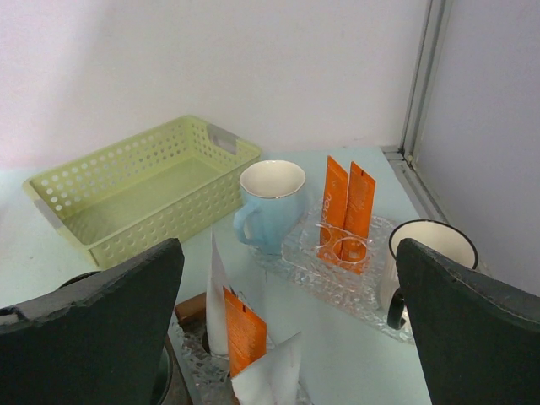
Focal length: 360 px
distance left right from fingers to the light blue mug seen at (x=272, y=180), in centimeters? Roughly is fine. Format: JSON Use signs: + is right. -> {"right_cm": -2}
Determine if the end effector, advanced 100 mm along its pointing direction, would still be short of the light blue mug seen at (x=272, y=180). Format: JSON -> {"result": true}
